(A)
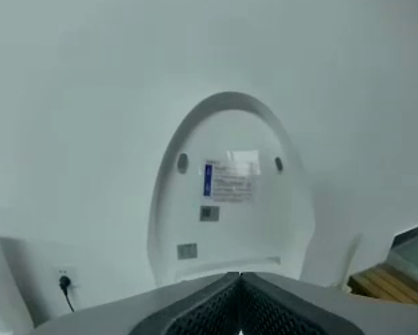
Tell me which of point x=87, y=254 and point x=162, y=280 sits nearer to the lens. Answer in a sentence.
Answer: Of point x=87, y=254 and point x=162, y=280, nearest the camera position is point x=162, y=280.
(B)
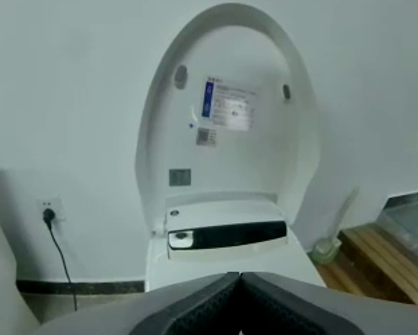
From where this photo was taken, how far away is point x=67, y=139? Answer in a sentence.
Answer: From where the picture was taken, point x=67, y=139 is about 49.5cm away.
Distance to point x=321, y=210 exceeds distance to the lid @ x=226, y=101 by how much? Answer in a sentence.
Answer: Relative to the camera, point x=321, y=210 is deeper than the lid @ x=226, y=101 by 35.9cm.
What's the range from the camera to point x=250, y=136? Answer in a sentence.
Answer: The camera is separated from point x=250, y=136 by 49.5cm.
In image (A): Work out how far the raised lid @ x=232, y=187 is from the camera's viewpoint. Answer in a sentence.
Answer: From where the picture was taken, the raised lid @ x=232, y=187 is about 52.4cm away.
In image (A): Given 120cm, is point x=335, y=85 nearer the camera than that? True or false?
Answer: True.
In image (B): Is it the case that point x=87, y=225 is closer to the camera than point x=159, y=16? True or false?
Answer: False.
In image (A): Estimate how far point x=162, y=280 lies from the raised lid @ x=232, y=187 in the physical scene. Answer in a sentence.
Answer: A straight line from the raised lid @ x=232, y=187 to point x=162, y=280 would be 29.1cm long.
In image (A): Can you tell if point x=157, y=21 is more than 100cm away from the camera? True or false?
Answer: False.
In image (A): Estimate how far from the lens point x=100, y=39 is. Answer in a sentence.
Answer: Seen from the camera, point x=100, y=39 lies at a depth of 46.2cm.
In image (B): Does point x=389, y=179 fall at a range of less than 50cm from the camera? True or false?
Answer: False.
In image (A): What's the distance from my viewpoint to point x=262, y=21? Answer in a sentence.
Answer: The camera is separated from point x=262, y=21 by 52.8cm.
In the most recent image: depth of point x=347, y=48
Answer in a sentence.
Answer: Point x=347, y=48 has a depth from the camera of 52.6cm.
